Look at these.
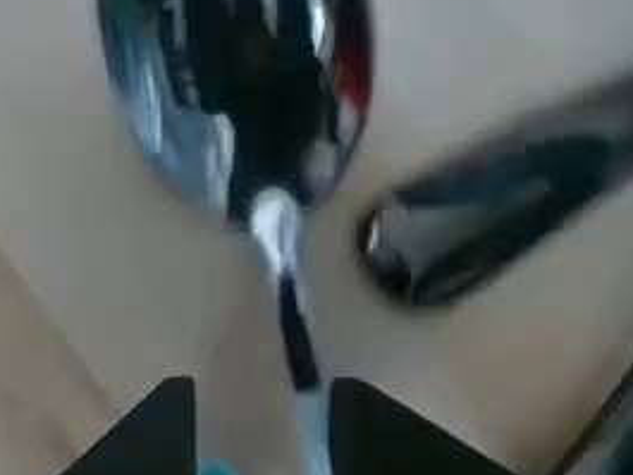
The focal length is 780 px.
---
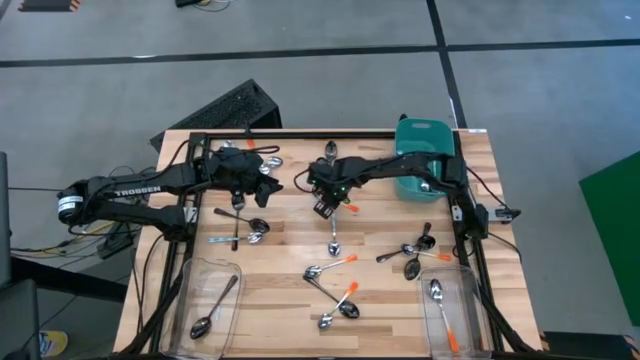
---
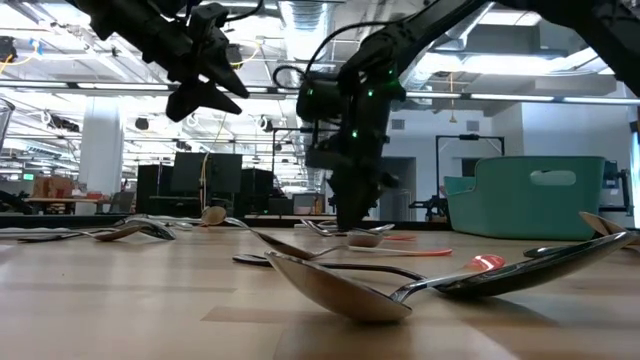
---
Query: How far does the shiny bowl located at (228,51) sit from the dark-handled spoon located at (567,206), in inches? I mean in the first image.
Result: 2.1 inches
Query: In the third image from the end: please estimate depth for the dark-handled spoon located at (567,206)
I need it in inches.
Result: 4.7 inches
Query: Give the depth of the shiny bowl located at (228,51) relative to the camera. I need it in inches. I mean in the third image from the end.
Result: 4.0 inches
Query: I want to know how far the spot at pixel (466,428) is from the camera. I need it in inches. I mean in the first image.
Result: 4.8 inches
